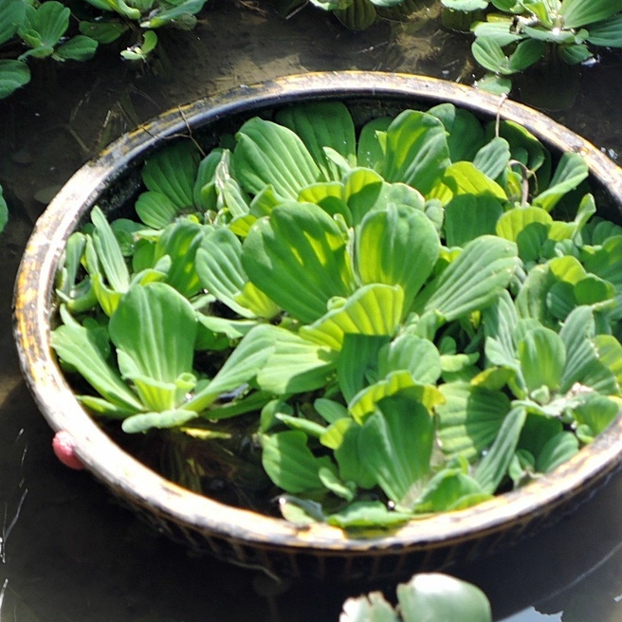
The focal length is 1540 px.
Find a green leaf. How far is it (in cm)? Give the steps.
Pixel: (299, 260)
Endpoints: (271, 212), (326, 310)
Size in the image = sqrt((326 - 271)^2 + (310 - 212)^2) = 112 px
Real size: about 8.2 cm
Depth = focal length * real size / size in the image = 1540 * 8.2 / 112 = 112.7 cm
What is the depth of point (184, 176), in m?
1.256
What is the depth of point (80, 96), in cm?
143.0
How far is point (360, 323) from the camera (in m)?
1.082
